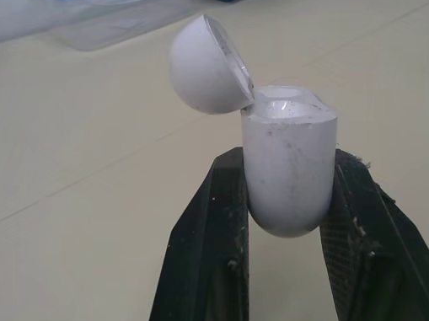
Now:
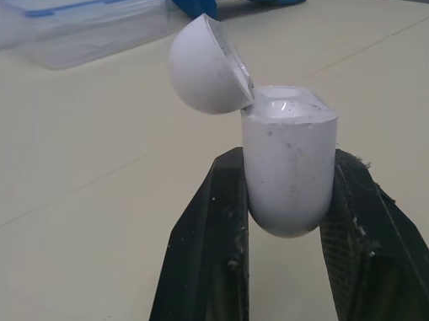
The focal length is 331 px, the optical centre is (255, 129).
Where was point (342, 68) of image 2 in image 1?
[367, 43]
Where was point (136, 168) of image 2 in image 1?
[171, 140]
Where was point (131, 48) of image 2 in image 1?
[156, 28]
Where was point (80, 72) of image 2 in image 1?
[110, 52]
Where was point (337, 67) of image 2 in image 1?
[362, 42]
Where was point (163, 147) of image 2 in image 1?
[195, 121]
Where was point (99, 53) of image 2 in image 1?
[126, 33]
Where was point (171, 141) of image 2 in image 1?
[202, 115]
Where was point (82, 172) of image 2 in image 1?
[121, 144]
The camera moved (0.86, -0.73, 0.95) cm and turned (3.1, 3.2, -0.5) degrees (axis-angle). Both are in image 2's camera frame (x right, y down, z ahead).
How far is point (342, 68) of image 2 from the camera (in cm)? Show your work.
Same point in image 1: (367, 43)
Lens distortion: small
Without the rotation = (367, 43) rotated by (-3.1, -3.2, 0.5) degrees = (346, 64)
Parallax in x = 346 - 342 = 4 px, too small to triangulate
Depth ≈ 39.9 cm
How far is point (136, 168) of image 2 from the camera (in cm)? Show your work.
Same point in image 1: (171, 140)
Lens distortion: small
Without the rotation = (171, 140) rotated by (-3.1, -3.2, 0.5) degrees = (151, 157)
Parallax in x = 151 - 136 = 15 px
Pixels from centre = 151 - 255 = -104 px
Depth = (focal length * move right - pixels from centre * move ahead) / parallax = (331 * 0.86 - (-104) * 0.95) / 15 = (284.66 - (-98.8)) / 15 = 383.46 / 15 = 25.6 cm
